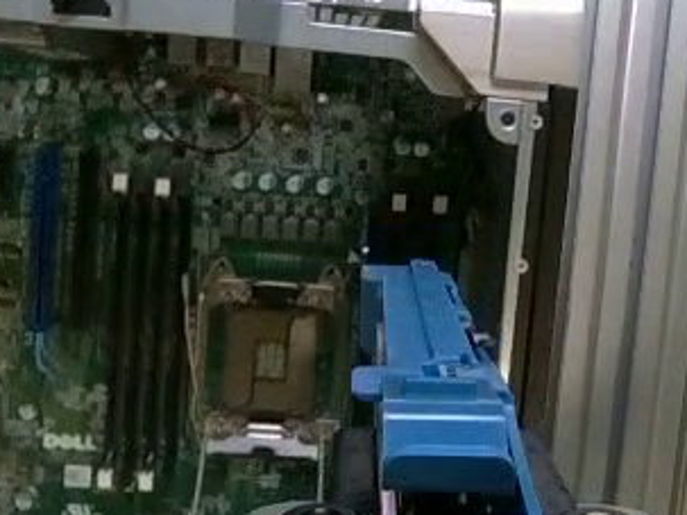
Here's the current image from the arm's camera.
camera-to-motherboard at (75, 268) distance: 44.9 centimeters
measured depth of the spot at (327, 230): 45.2 centimeters
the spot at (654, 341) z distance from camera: 49.4 centimeters
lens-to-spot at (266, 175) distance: 44.4 centimeters
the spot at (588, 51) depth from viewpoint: 46.6 centimeters
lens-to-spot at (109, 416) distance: 46.5 centimeters
